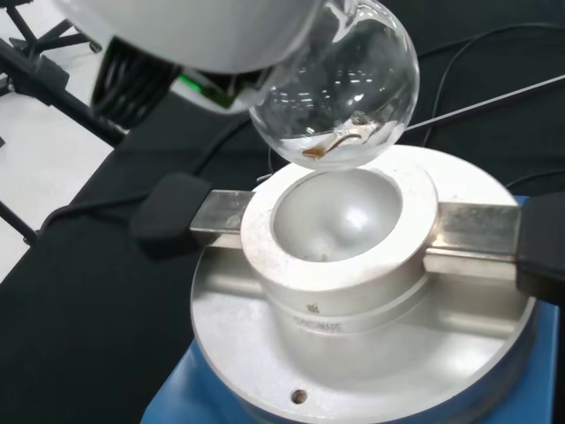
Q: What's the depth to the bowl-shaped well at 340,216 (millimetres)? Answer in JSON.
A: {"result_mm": 208}
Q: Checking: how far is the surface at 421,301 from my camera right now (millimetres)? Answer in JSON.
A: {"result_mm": 191}
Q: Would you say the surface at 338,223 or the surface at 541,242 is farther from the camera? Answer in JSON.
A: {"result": "surface at 338,223"}
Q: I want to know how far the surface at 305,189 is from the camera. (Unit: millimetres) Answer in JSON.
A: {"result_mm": 213}
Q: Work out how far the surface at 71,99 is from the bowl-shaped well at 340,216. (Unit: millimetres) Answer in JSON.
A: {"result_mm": 374}
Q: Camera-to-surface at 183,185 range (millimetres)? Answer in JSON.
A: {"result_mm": 243}
